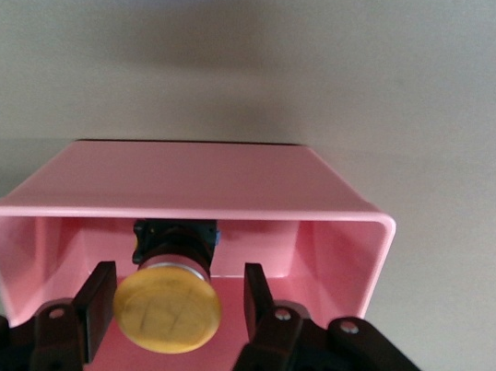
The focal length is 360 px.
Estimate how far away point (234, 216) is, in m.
0.121
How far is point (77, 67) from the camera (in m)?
0.166
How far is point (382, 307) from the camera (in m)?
0.245
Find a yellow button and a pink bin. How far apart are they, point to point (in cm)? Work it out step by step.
Yellow button: pixel (168, 310), depth ≈ 12.1 cm
Pink bin: pixel (290, 218), depth ≈ 12.3 cm
Offset in the image plane ≈ 5.3 cm
Depth offset = 12.3 − 12.1 = 0.2 cm
Distance = √(offset in the image plane² + depth offset²) = √(5.3² + 0.2²) = 5.3 cm
